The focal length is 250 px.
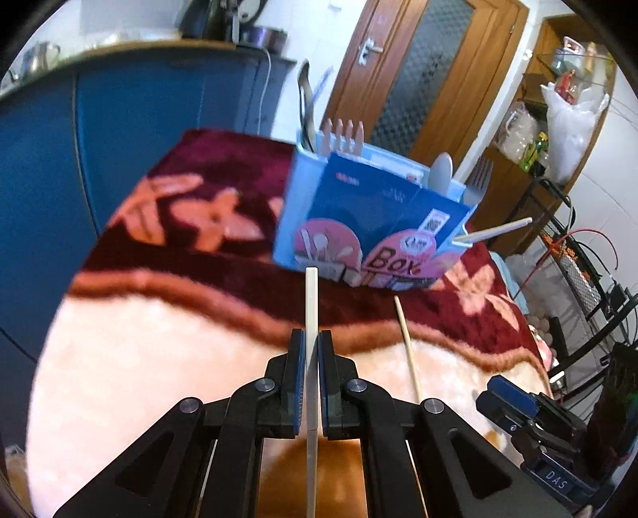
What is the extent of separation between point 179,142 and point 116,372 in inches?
14.96

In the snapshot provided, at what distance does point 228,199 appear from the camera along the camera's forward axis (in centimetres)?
25.8

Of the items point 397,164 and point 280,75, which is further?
point 280,75

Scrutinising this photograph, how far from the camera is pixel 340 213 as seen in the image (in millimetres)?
168

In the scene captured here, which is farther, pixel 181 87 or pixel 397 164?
pixel 181 87

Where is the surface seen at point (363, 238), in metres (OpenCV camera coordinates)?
(0.037, -0.025, 0.182)

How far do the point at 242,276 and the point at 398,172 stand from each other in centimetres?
16.8

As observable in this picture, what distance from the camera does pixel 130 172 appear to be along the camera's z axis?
1.616ft

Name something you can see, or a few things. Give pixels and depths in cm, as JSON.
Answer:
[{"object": "tabletop", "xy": [140, 379], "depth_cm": 11.8}, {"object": "pale chopstick", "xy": [311, 303], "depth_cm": 13.1}, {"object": "blue utensil box", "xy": [371, 223], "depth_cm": 17.2}]

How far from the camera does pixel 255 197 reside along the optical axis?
10.83 inches

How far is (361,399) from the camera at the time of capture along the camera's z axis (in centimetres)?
7.2

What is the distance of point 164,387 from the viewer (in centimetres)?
12.2

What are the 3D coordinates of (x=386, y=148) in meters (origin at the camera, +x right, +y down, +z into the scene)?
(0.432, -0.737, 1.282)

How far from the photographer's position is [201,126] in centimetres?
70.7

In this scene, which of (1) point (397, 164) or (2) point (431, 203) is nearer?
(2) point (431, 203)

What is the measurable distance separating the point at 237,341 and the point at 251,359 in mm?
16

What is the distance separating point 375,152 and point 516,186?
0.951 metres

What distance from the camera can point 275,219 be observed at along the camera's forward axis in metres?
0.260
